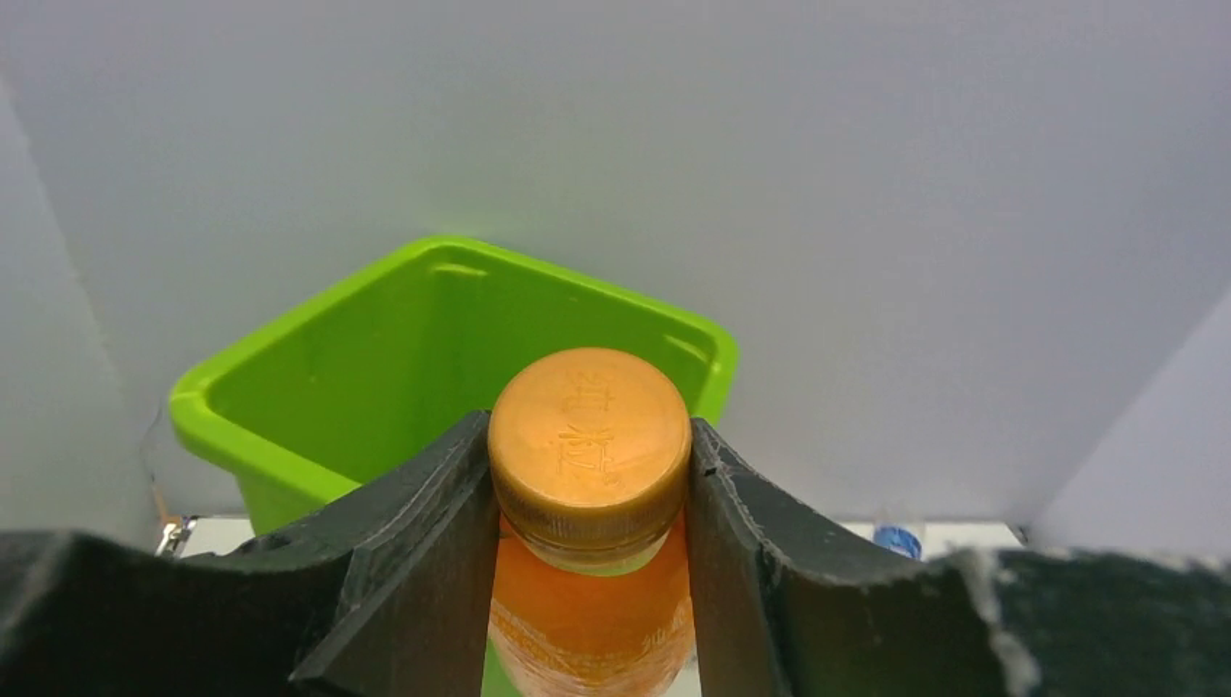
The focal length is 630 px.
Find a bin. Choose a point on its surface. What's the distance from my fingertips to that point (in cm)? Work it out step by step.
Where the fingertips would meet: pixel (590, 428), depth ≈ 14.9 cm
Bin: pixel (378, 365), depth ≈ 52.5 cm
Forward = object depth − fingertip depth = 52.5 − 14.9 = 37.6 cm
Right of the fingertips ≈ -19.1 cm
Down from the fingertips ≈ -1.0 cm
Total distance = √(forward² + right² + down²) = √(37.6² + (-19.1)² + (-1.0)²) = 42.2 cm
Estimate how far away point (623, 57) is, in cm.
49.7
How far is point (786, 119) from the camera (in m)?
0.542
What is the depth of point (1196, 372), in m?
0.755
